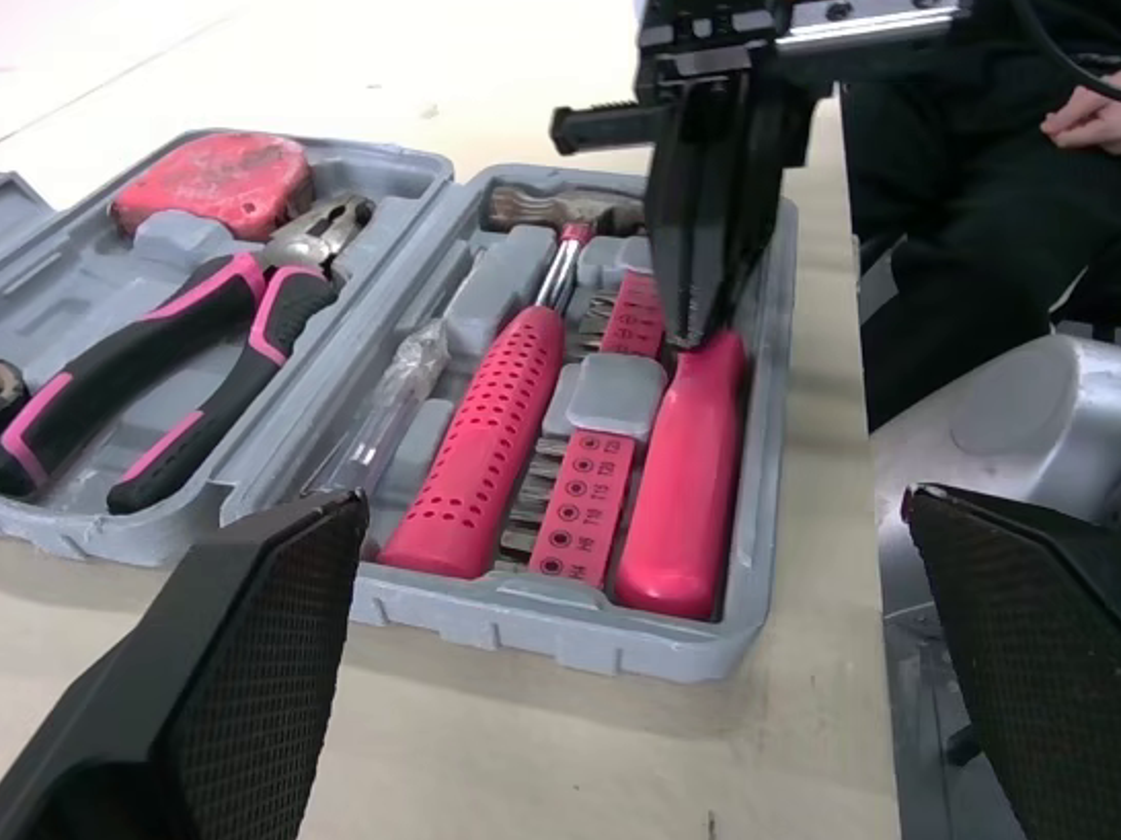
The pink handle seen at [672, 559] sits 7 inches from the camera.
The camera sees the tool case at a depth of 10 inches.
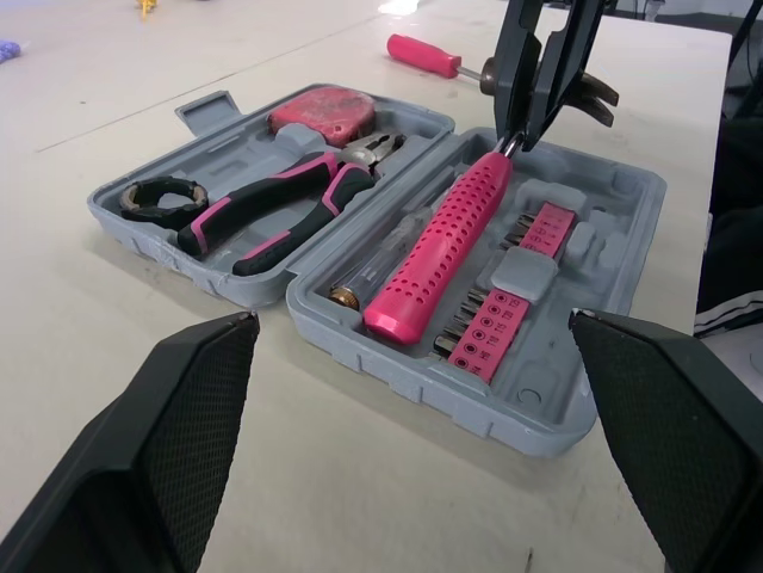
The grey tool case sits 6 inches from the camera.
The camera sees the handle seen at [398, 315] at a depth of 7 inches.
